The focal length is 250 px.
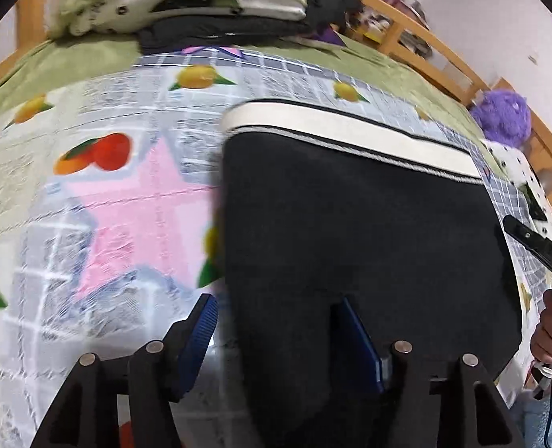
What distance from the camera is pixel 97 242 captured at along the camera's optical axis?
0.136 m

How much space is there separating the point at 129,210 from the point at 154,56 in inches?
12.34

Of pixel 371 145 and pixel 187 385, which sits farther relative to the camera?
pixel 371 145

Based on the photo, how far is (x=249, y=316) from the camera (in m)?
0.107

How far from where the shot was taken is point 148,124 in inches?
8.22

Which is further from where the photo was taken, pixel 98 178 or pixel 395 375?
pixel 98 178

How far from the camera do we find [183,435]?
9.0 cm

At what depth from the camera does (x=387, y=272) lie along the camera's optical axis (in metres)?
0.132

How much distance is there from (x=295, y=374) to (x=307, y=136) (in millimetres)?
138

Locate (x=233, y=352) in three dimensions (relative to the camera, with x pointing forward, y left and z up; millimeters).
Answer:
(129, 25, -75)

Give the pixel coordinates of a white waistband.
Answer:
(346, 127)

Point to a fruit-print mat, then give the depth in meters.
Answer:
(123,182), 0.168 meters

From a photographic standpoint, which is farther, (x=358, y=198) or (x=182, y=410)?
(x=358, y=198)

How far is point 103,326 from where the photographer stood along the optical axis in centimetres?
11.0

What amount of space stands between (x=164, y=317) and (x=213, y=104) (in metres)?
0.228

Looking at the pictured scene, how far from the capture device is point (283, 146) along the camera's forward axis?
146 mm

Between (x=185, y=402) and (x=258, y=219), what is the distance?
112 millimetres

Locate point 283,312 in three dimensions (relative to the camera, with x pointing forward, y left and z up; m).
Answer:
(0.107, -0.003, -0.040)

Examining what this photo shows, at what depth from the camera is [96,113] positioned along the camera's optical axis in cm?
19.7
